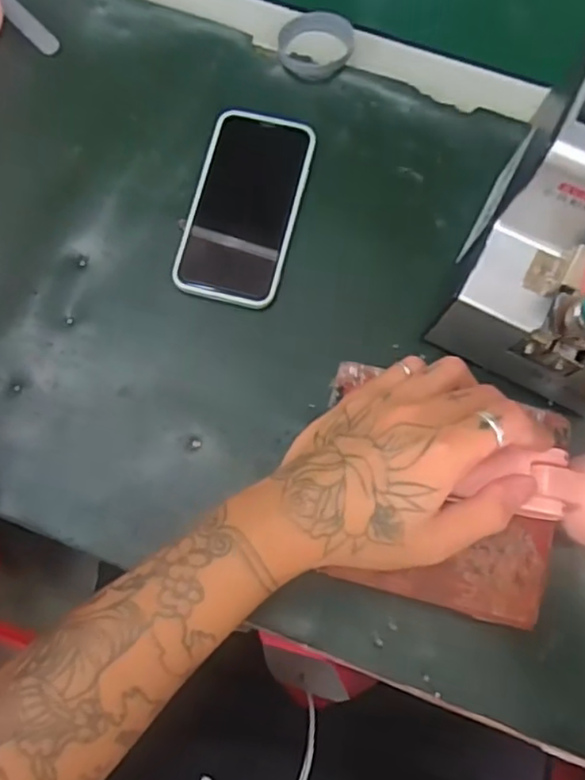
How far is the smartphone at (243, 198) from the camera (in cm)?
45.7
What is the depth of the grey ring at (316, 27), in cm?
48.5
